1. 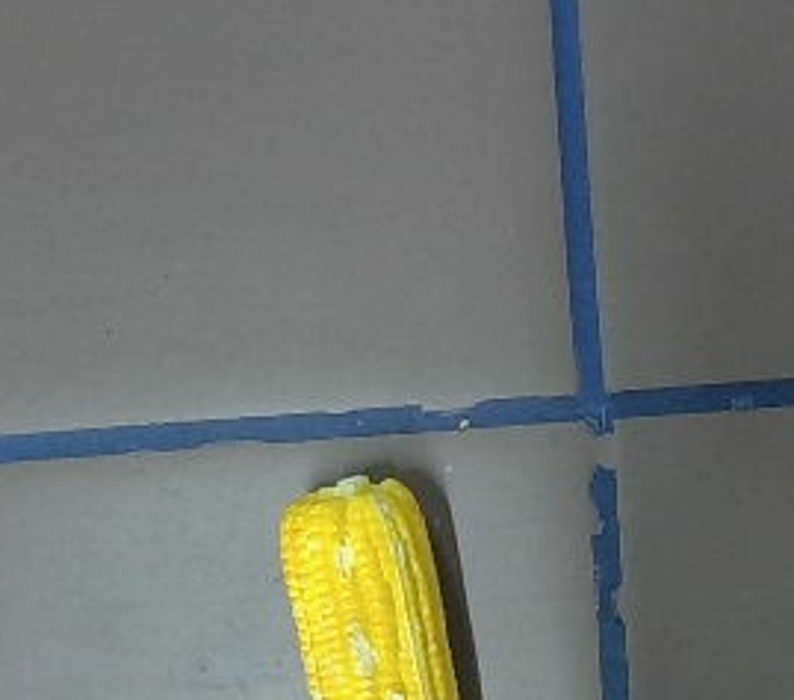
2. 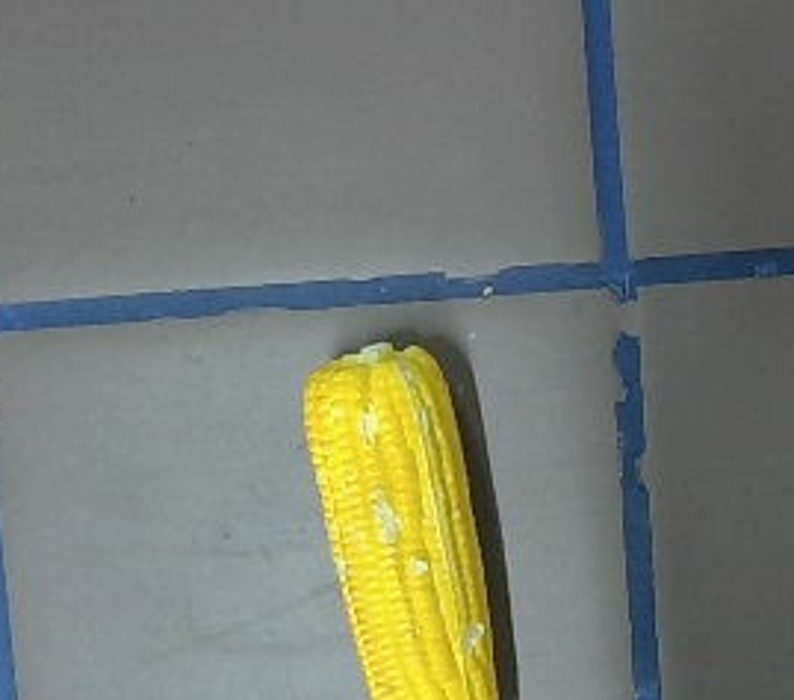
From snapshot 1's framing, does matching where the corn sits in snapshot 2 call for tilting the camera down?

yes

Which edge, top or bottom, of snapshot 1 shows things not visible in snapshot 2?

top

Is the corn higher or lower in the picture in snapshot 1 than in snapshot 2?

lower

